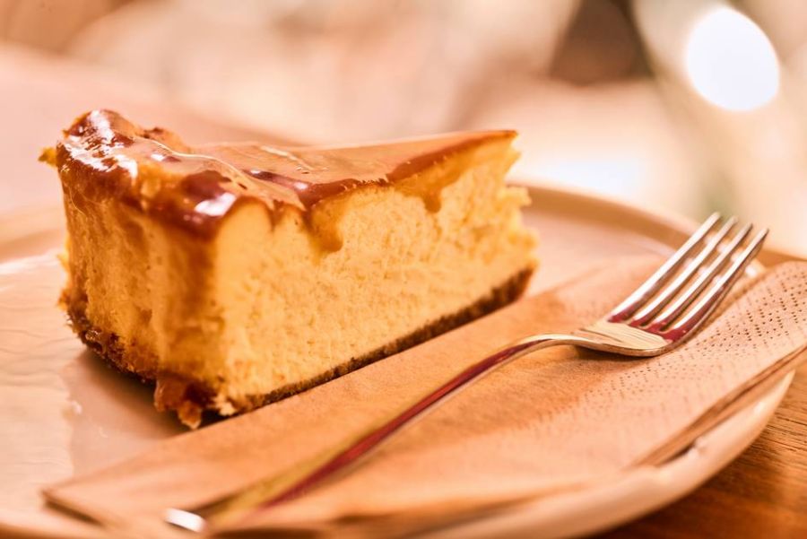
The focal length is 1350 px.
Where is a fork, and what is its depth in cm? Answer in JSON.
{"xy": [612, 334], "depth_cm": 32.7}
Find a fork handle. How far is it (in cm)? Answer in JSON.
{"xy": [398, 422], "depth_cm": 26.9}
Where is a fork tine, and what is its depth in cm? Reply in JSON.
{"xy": [717, 291], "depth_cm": 33.9}
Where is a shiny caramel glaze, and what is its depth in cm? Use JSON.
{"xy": [232, 171], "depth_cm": 30.9}
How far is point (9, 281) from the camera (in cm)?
37.1
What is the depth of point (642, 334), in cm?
32.8
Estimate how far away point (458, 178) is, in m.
0.360
